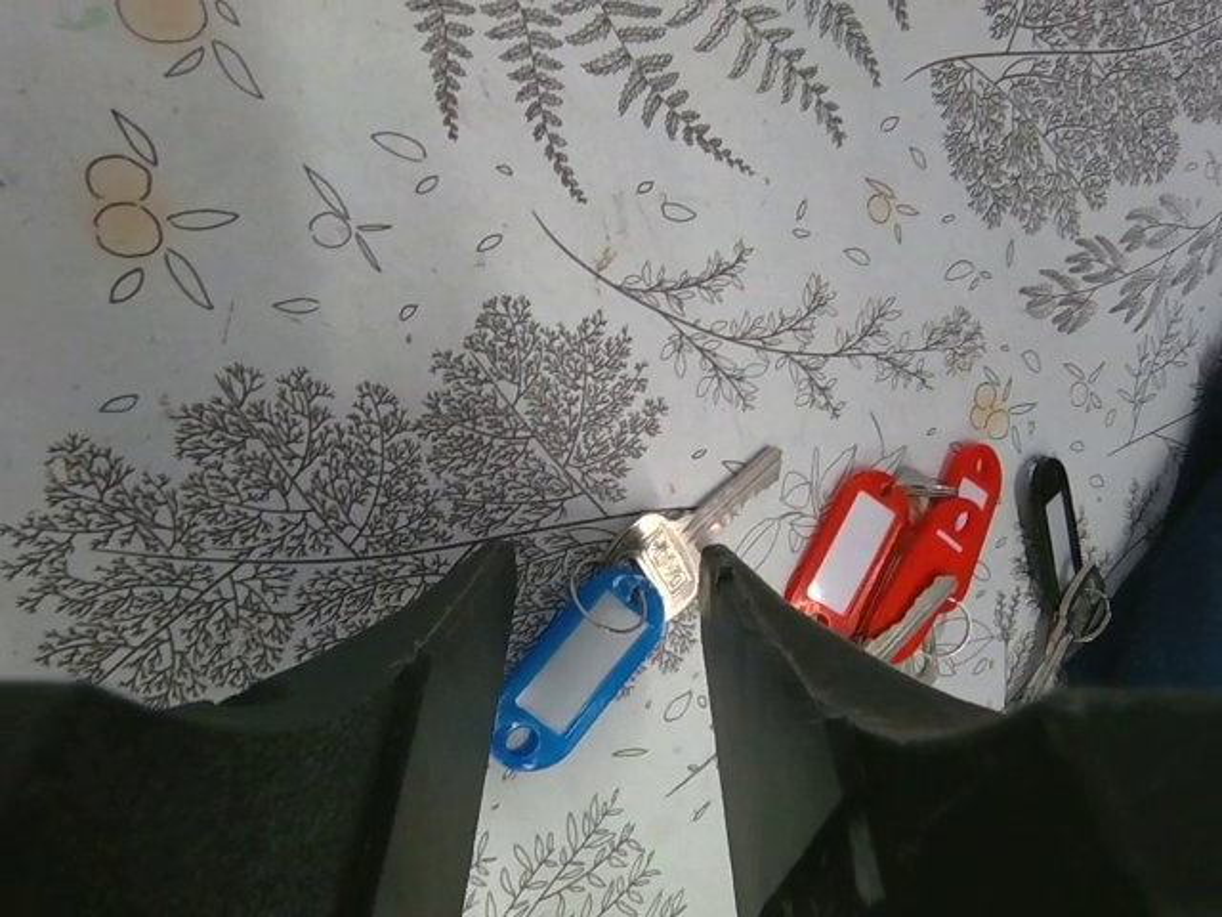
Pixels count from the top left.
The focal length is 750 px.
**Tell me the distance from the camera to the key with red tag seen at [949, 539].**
The key with red tag seen at [949, 539] sits about 19.2 cm away.

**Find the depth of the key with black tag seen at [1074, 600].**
It's 22.1 cm away.

